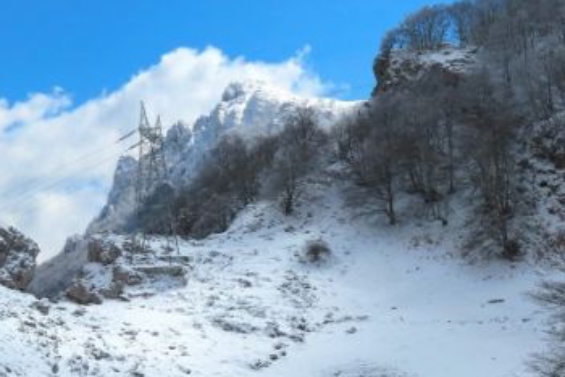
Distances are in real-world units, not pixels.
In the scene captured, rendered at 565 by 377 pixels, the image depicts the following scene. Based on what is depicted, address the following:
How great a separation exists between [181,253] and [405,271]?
52.9 ft

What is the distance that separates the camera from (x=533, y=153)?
61.3 metres

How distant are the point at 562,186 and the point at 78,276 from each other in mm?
35325

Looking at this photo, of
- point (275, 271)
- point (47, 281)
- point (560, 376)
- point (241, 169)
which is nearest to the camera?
point (560, 376)

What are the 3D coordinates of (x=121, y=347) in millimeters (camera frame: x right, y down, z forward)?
(-7700, 7635, 36489)

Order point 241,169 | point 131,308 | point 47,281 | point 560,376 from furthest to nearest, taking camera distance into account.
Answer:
point 241,169 → point 47,281 → point 131,308 → point 560,376

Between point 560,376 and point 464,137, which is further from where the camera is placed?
point 464,137

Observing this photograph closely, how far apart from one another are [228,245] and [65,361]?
27632 mm

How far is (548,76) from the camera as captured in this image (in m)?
71.5

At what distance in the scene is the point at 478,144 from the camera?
58530mm

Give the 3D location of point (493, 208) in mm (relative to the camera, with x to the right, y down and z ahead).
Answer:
(15491, 1496, 55937)

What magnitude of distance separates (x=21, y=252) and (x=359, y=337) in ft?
69.8

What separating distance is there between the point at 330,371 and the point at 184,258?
20.3m

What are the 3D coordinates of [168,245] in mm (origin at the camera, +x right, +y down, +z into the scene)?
(-8396, 4270, 56752)

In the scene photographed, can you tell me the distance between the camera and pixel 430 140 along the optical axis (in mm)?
64653

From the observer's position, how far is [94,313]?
41.6 meters

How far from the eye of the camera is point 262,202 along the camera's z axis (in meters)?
70.0

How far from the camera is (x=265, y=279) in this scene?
50259 mm

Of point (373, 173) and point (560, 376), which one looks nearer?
point (560, 376)

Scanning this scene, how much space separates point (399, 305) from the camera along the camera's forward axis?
4772cm

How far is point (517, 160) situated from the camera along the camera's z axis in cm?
6130

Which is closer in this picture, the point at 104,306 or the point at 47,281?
the point at 104,306

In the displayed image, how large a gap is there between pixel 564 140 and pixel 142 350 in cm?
3916
